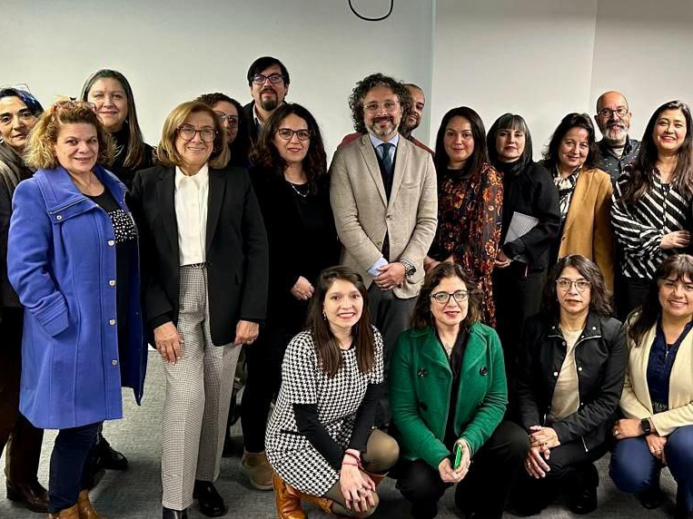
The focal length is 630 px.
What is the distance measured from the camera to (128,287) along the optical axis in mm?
2137

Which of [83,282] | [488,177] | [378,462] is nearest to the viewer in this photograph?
[83,282]

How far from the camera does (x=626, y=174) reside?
2.96 meters

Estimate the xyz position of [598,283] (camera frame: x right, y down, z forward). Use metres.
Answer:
(1.01, 0.10, 2.51)

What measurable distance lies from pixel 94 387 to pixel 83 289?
12.7 inches

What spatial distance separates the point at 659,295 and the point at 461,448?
101 centimetres

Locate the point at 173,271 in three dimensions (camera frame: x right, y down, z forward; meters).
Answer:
(-0.59, 0.04, 2.16)

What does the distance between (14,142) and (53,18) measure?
7.38ft

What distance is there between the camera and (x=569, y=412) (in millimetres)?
2512

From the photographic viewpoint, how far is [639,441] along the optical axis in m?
2.43

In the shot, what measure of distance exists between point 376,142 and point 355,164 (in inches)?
6.0

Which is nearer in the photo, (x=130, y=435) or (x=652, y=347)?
(x=652, y=347)

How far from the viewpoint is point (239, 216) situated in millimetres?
2271

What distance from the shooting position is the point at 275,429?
2309 millimetres

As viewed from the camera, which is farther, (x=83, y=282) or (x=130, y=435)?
(x=130, y=435)

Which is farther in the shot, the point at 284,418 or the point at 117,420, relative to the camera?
the point at 117,420

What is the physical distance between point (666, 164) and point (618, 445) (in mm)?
1310

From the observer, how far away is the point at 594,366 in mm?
2475

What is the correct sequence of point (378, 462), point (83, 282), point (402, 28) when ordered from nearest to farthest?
point (83, 282) → point (378, 462) → point (402, 28)

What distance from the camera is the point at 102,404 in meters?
2.05

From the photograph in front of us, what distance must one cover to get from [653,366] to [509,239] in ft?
2.82

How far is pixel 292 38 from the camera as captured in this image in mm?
4289

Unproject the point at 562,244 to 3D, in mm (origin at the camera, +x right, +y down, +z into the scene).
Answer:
(1070, -74, 3119)
